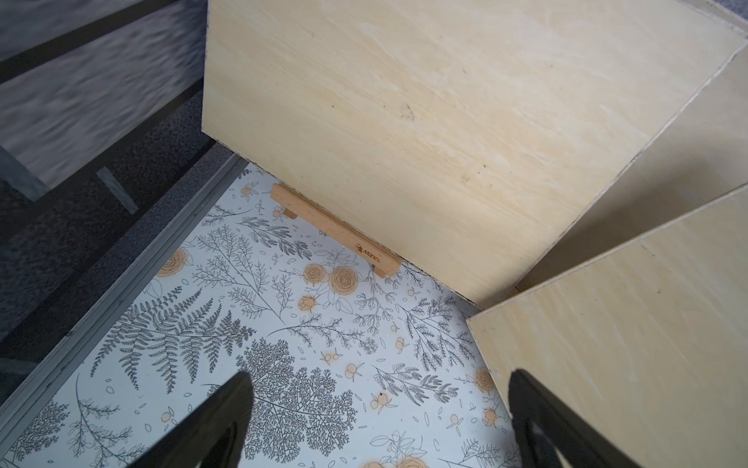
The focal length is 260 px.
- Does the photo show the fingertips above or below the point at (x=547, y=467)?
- above
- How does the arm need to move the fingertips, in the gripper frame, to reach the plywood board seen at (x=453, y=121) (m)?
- 0.07 m right, 0.06 m up, 0.21 m forward
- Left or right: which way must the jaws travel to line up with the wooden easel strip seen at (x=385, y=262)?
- right
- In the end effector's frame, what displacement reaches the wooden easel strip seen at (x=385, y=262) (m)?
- 0.01 m right, 0.09 m down, 0.22 m forward
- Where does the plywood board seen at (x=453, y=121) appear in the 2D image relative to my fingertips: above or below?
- above
